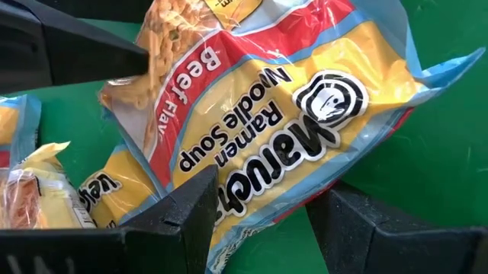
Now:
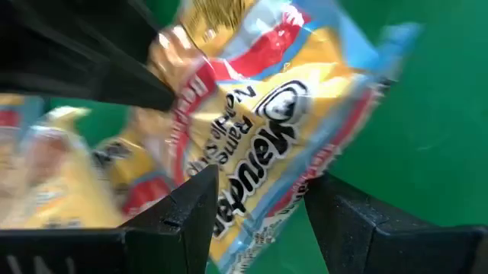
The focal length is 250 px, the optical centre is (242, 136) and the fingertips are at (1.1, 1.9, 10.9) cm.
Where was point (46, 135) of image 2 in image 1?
[21, 178]
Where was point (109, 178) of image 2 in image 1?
[94, 220]
